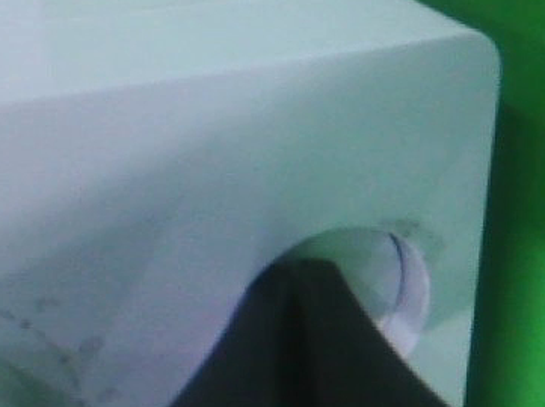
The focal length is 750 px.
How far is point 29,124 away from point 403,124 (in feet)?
0.172

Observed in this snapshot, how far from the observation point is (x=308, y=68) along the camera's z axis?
10.1 centimetres

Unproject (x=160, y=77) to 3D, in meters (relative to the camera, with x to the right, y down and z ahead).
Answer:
(-0.014, -0.016, 0.093)

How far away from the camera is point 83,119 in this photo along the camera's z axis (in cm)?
9.1

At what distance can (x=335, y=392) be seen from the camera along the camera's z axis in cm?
8.3

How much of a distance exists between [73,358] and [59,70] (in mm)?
38

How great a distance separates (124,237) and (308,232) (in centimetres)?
2.7

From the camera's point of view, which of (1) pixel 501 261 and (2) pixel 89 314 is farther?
(1) pixel 501 261

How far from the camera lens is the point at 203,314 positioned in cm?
10.8

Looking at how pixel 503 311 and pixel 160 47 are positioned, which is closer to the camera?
pixel 160 47

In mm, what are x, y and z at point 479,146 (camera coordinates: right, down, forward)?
(32, -9, 117)

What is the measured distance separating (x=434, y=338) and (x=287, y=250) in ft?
0.115

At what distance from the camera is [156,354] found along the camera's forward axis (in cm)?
10.7

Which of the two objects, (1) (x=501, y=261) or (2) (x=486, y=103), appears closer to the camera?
(2) (x=486, y=103)

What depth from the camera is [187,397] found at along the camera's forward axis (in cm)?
8.1

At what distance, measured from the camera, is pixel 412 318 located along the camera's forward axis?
0.406 ft

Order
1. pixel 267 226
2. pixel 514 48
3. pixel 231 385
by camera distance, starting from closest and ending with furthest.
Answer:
pixel 231 385 → pixel 267 226 → pixel 514 48

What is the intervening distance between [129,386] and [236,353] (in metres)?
0.024

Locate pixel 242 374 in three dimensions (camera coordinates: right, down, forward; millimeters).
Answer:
(-3, 19, 86)

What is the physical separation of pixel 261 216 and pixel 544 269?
5.9 cm

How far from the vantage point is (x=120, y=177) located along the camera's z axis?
9.5 centimetres

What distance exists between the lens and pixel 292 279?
11.1 centimetres

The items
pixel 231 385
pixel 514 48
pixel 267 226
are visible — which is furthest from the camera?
pixel 514 48
